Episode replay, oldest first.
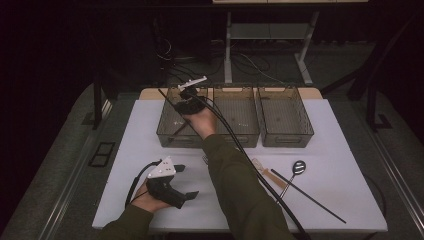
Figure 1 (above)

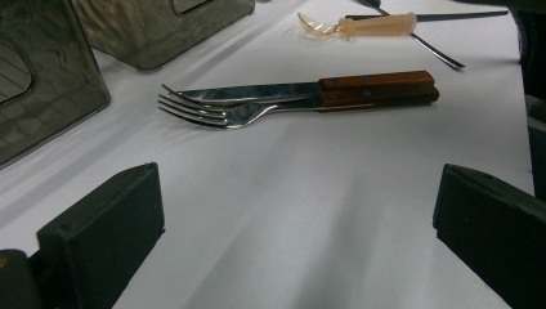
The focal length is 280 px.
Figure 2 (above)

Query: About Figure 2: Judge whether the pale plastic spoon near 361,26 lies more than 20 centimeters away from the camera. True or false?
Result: True
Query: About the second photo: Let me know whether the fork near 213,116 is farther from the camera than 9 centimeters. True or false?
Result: True
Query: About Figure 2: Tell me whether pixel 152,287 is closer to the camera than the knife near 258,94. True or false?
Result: True
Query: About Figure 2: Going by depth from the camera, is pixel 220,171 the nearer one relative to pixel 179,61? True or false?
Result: True
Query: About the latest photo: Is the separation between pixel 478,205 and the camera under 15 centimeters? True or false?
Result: True
